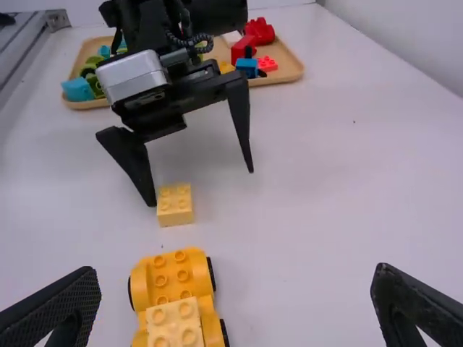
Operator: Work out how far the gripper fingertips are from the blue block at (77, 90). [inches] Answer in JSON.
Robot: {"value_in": 15.6}
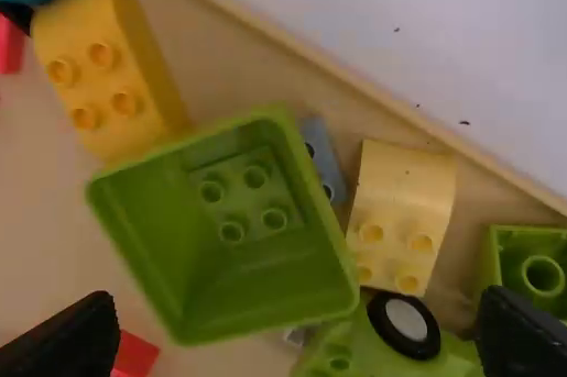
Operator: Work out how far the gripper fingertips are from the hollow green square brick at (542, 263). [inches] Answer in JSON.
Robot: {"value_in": 3.8}
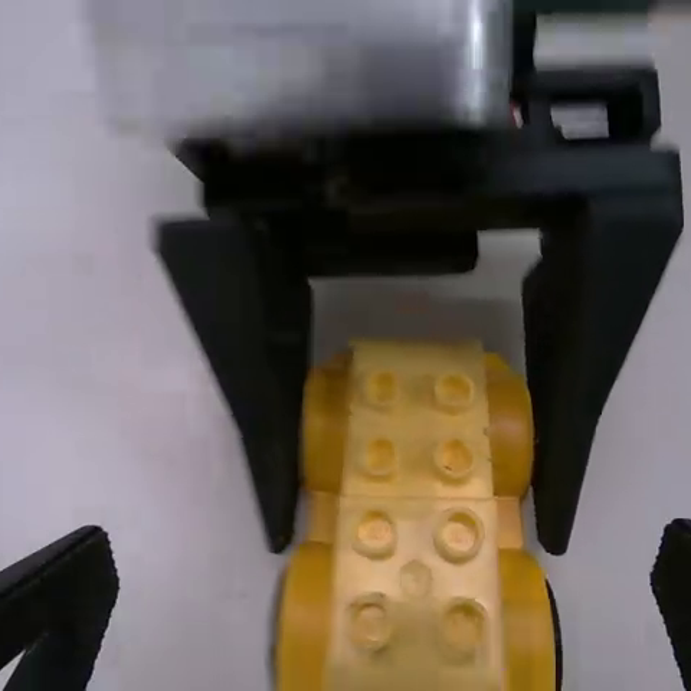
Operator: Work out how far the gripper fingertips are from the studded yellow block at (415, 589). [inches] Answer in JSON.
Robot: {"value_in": 0.8}
